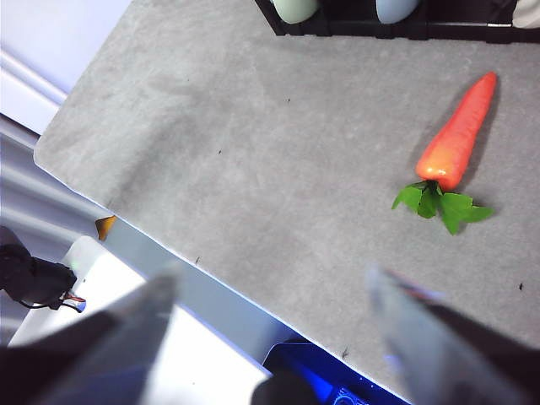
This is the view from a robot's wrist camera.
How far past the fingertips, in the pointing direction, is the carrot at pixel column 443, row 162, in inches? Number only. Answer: 9.0
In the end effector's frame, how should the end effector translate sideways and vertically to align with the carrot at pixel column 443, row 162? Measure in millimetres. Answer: 155 right / 22 down
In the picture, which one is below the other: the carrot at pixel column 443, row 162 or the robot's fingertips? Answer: the robot's fingertips
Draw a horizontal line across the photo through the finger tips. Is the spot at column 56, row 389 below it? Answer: yes
